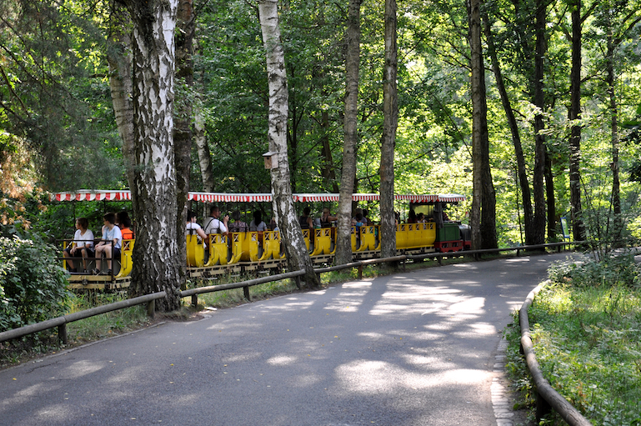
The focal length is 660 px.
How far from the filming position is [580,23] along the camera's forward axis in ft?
90.3

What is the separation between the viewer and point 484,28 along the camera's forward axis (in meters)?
31.2

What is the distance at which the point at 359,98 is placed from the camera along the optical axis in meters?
31.4

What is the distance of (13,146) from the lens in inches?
503

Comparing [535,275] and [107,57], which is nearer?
[107,57]

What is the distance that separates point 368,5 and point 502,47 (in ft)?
17.5

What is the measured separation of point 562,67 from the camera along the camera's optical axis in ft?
112

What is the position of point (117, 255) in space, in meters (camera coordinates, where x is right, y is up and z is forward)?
(-4.77, -1.00, 15.51)

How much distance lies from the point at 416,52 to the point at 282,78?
1819 centimetres

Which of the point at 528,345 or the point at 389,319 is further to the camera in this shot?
the point at 389,319

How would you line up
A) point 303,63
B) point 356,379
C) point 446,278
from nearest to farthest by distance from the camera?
point 356,379
point 446,278
point 303,63

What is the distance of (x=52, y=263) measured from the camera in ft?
32.6

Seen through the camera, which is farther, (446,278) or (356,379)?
(446,278)

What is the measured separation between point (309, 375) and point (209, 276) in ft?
38.3

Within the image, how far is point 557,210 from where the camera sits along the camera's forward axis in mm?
48041

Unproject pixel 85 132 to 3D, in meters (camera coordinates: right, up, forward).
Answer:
(-4.59, 1.58, 12.87)

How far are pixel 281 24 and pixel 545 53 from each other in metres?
13.2

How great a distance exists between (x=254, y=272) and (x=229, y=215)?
3.34 m

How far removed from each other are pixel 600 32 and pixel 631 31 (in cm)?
1043

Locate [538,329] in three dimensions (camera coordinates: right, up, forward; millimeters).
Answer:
(2916, -1559, 8842)

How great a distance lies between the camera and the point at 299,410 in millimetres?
6221

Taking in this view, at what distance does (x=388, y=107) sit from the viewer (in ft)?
69.8

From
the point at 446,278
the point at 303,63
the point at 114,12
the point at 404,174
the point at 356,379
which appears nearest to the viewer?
the point at 356,379
